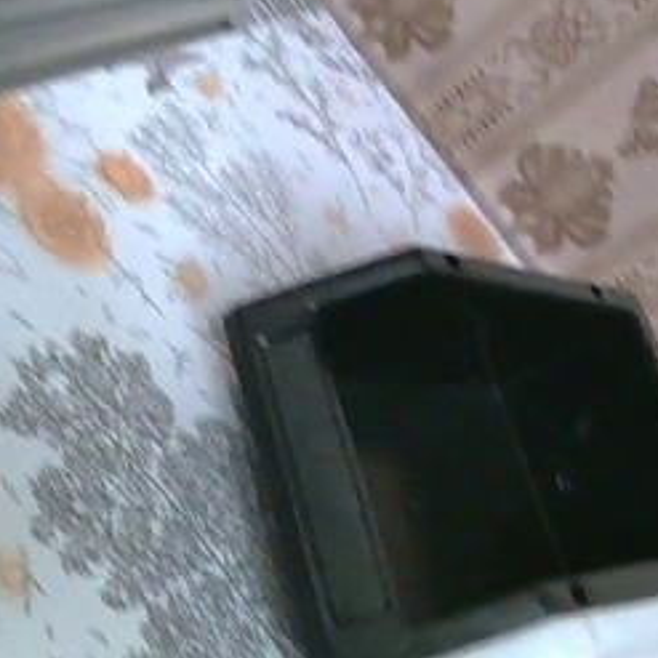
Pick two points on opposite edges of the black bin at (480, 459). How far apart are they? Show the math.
Real span ≈ 11.7 cm
Edge pixels: (429, 251), (534, 620)
Span in the image = √((534 - 429)² + (620 - 251)²) = 384 px
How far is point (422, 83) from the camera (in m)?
0.60
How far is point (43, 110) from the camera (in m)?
0.37
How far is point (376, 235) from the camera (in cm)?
47.6
